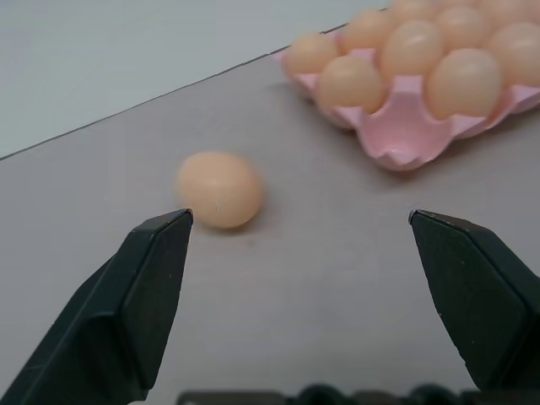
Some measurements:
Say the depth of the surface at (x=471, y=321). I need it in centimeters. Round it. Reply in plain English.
It's about 7cm away.
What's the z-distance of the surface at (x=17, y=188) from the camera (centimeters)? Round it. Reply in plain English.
About 21cm from the camera.
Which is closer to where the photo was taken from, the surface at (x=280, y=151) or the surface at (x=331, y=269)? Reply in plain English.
The surface at (x=331, y=269), it seems.
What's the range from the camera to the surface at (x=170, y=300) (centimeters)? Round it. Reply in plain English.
The camera is 8cm from the surface at (x=170, y=300).
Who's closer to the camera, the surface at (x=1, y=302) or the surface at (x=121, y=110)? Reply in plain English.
The surface at (x=1, y=302).
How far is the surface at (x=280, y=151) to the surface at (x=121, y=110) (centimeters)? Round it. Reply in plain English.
It comes to 14cm.
